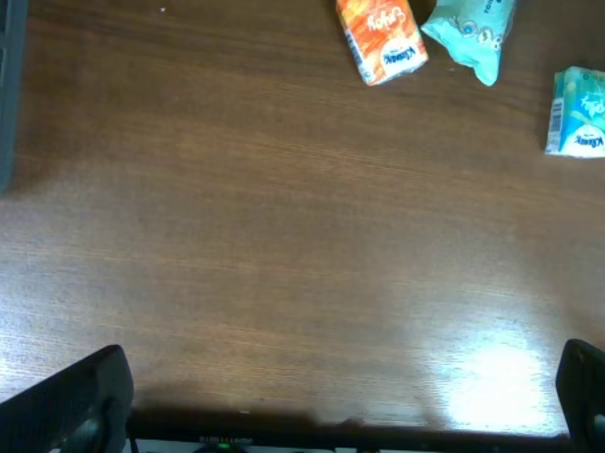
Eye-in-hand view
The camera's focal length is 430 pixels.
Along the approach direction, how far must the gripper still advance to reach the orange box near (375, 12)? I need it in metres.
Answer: 0.306 m
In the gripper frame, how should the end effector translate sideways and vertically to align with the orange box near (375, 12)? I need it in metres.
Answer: Right 0.022 m; up 0.065 m
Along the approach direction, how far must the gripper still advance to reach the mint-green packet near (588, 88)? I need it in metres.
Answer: 0.313 m
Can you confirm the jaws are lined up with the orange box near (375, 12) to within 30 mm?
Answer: Nope
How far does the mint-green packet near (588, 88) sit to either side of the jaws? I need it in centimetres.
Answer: Right 20.9 cm
